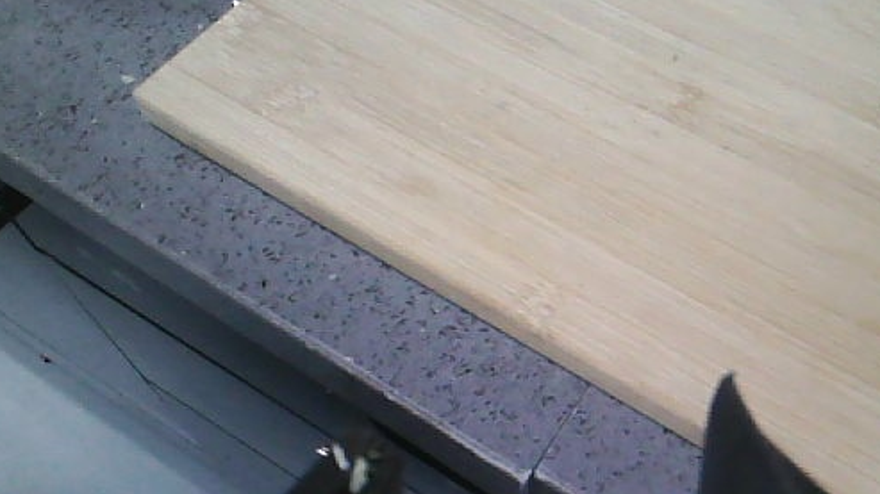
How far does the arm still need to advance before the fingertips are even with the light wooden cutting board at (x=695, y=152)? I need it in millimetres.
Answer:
The light wooden cutting board at (x=695, y=152): 240 mm.
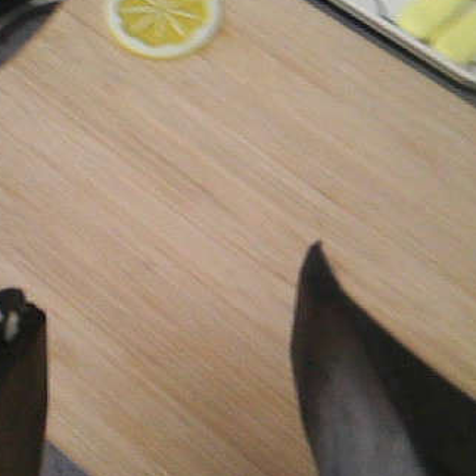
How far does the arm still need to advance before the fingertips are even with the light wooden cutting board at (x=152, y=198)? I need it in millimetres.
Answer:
The light wooden cutting board at (x=152, y=198): 197 mm.
